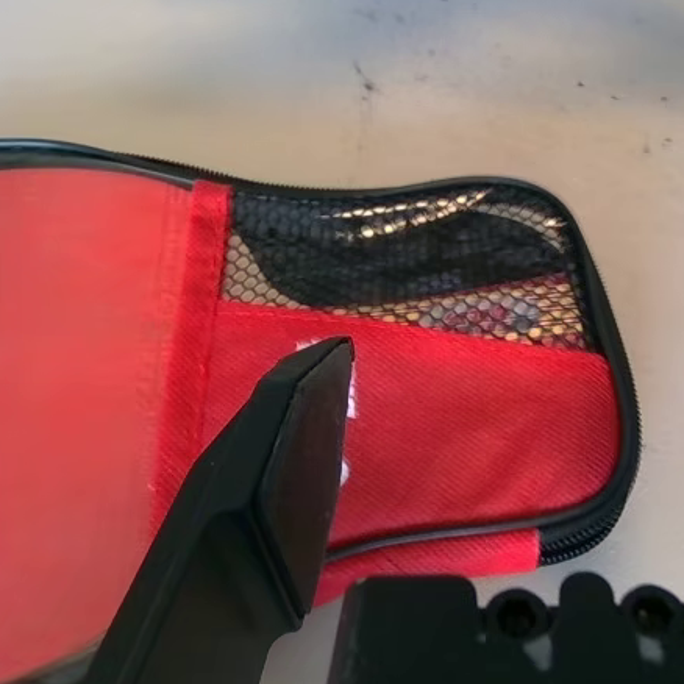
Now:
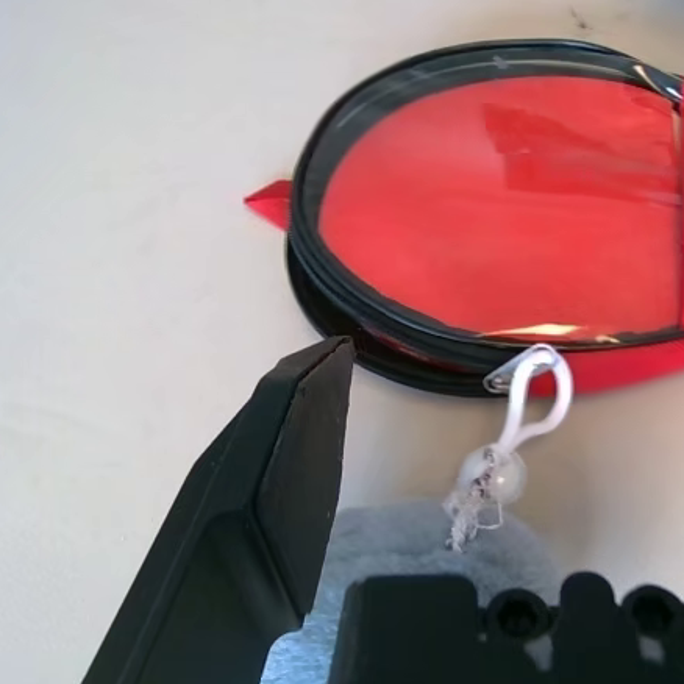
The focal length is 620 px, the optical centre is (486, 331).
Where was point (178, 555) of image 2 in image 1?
on the gripper
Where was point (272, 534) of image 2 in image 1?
on the gripper
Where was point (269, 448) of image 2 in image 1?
on the gripper
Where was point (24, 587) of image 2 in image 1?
out of view
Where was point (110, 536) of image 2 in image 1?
out of view
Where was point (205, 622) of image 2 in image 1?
on the gripper
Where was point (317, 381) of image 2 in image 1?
on the gripper
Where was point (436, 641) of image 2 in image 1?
on the gripper
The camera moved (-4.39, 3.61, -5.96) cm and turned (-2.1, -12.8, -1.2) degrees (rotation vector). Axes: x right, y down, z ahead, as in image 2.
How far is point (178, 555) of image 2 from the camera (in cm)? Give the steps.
Match in image 1: it moves with the camera, so can't triangulate
Depth ~ 7.2 cm
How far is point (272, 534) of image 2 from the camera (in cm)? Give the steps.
Match in image 1: it moves with the camera, so can't triangulate
Depth ~ 8.1 cm
